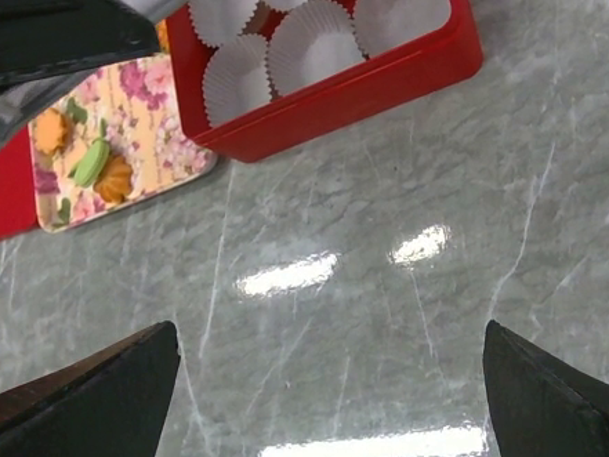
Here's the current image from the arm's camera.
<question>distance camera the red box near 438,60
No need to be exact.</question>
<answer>321 mm</answer>
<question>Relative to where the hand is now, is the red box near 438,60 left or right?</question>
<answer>right</answer>
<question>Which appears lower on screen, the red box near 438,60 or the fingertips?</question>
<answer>the fingertips</answer>
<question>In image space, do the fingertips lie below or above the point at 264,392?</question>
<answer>above</answer>
